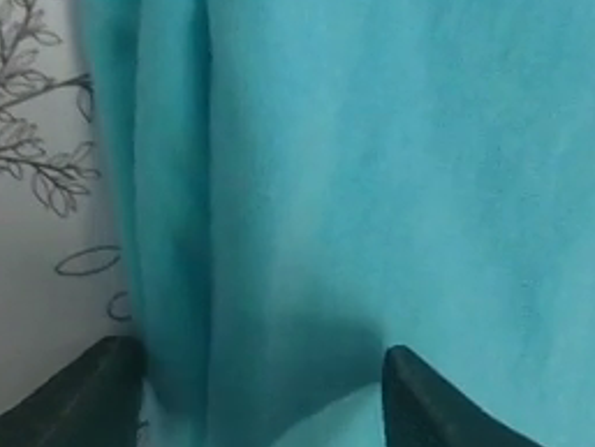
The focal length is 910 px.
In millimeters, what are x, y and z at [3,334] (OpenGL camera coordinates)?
(-45, -17, -136)

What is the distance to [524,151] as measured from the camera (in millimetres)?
156

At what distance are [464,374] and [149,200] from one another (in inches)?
2.85

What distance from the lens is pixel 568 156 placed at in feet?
0.531

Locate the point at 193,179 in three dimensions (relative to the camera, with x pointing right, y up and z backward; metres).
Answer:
(-0.014, 0.006, -0.125)

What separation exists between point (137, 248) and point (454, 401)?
0.170ft

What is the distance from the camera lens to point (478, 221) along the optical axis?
0.510ft

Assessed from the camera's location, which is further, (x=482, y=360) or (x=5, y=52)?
(x=482, y=360)

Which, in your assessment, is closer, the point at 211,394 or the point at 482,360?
the point at 211,394

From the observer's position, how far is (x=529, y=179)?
159 mm

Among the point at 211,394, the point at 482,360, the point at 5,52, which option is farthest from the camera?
the point at 482,360

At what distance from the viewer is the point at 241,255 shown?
0.420ft

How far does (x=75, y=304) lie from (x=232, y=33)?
0.053m

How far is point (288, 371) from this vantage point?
0.141 meters

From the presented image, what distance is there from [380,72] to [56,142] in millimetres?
47

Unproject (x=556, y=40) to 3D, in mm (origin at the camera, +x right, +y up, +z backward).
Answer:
(42, 30, -149)

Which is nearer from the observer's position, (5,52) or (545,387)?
(5,52)

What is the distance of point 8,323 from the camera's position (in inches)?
5.34

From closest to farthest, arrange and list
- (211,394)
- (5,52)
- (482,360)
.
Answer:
(5,52), (211,394), (482,360)

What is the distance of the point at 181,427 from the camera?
0.475 feet

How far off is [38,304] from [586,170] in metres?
0.098

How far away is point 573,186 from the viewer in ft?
0.543

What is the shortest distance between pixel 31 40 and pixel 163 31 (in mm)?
19
